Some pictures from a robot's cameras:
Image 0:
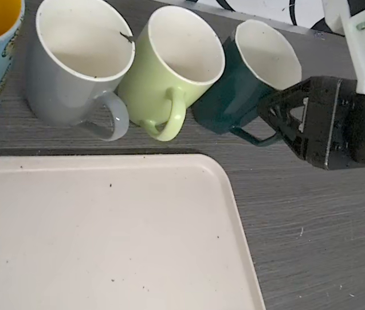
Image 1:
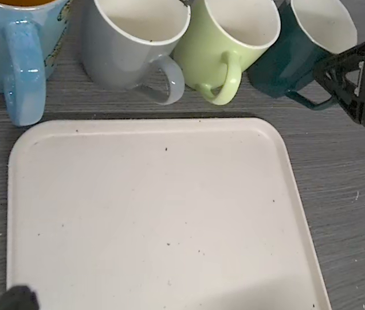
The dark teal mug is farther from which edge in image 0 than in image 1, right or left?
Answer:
right
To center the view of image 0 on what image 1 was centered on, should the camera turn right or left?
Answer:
left
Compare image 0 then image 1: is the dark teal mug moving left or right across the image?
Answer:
right
